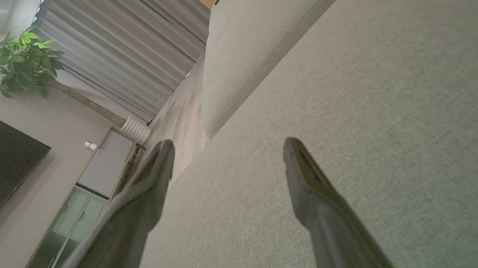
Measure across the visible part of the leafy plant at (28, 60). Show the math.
True span: about 78.4 cm
Edges: (8, 97), (40, 39)
Span in the image = sqrt((40 - 8)^2 + (97 - 39)^2) = 66 px
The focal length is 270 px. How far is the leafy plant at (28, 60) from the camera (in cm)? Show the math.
Distance from the camera = focal length * true span / span in the image = 270 * 78.4 / 66 = 320.7 cm
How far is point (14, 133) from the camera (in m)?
2.683
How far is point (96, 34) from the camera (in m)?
3.775
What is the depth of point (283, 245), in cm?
21.1
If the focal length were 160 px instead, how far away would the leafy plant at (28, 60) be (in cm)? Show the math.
Distance from the camera = focal length * true span / span in the image = 160 * 78.4 / 66 = 190.1 cm
